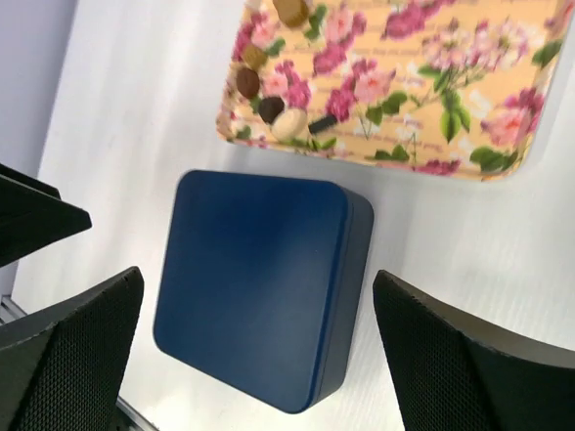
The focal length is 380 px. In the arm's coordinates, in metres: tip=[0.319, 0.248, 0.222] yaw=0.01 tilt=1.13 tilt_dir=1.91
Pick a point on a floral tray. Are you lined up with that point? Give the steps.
Floral tray: pixel (432, 85)
Where the gripper would land if lowered vertically: (398, 287)
Error right in the image ≈ 0.038 m
Error up in the image ≈ 0.164 m
Image right, in the arm's axes = (cos(yaw), sin(yaw)) = (cos(0.01), sin(0.01)) = (1.000, 0.010)
Image up, in the arm's axes = (-sin(yaw), cos(yaw)) = (-0.010, 1.000)
Move = error right × image right + error up × image up = 0.038 × (1.000, 0.010) + 0.164 × (-0.010, 1.000) = (0.036, 0.164) m
Target = tip + move = (0.319, 0.248) + (0.036, 0.164) = (0.355, 0.412) m
Length of the move = √(0.036² + 0.164²) = 0.168 m
Lined up (within 0.02 m)? 0.168 ≥ 0.02, so no
